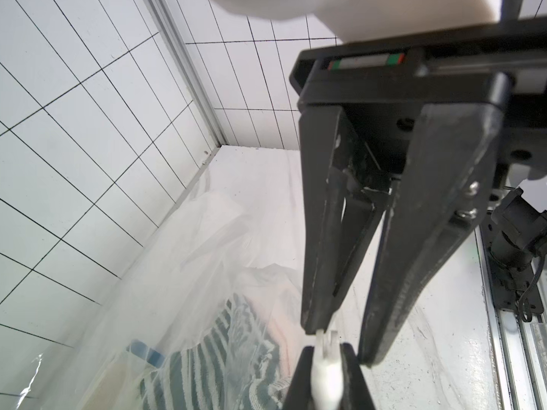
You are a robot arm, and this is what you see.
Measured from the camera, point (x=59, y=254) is 53 centimetres away.
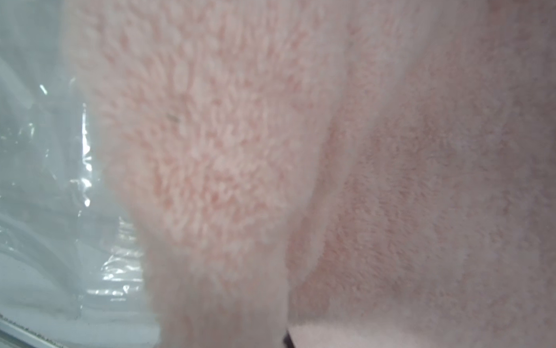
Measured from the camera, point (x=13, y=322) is 16 centimetres away.
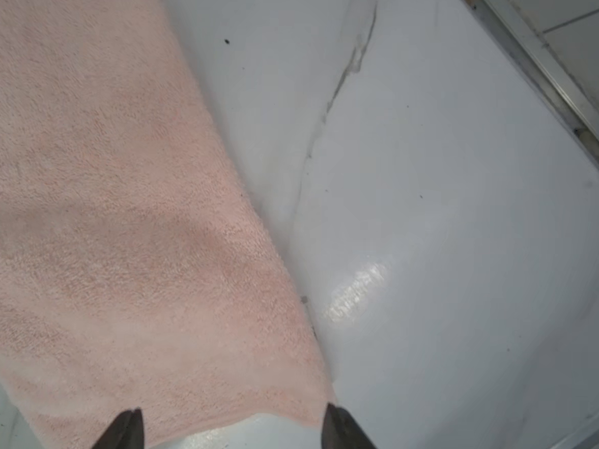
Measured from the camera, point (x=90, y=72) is 16 centimetres away.
